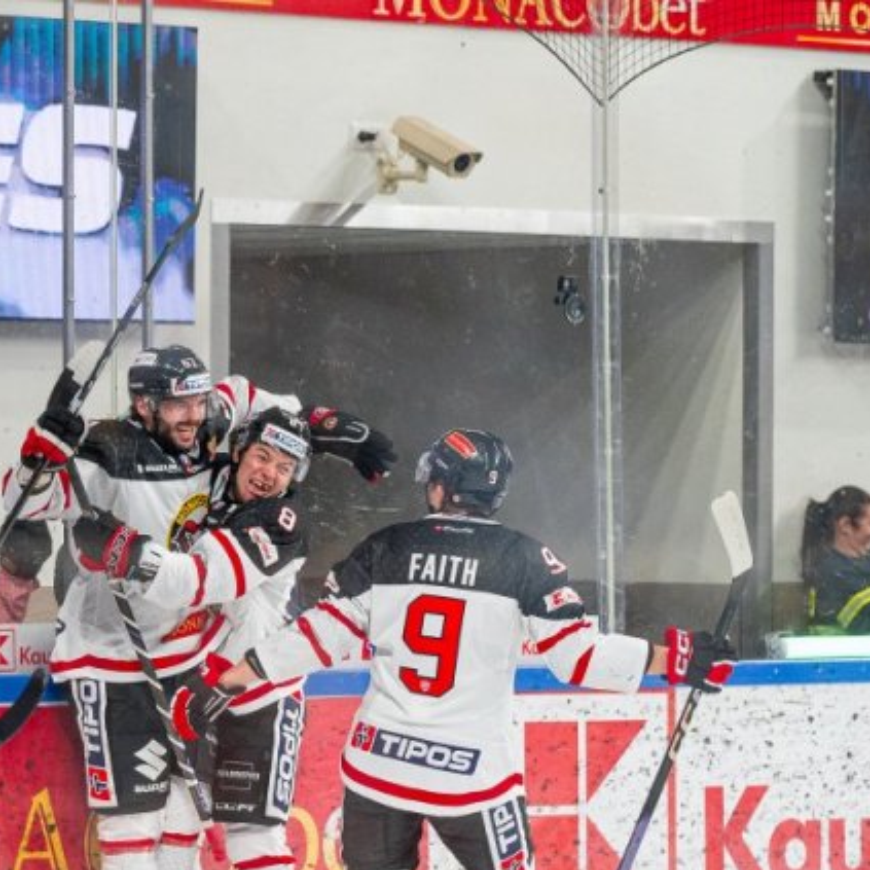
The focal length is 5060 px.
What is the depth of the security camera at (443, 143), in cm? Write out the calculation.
Opposite edges: (391, 124), (472, 171)
Physical size ≈ 27.4 cm
Apparent size = sqrt((472 - 391)^2 + (171 - 124)^2) = 94 px
Distance from the camera = focal length * physical size / apparent size = 5060 * 27.4 / 94 = 1474.9 cm
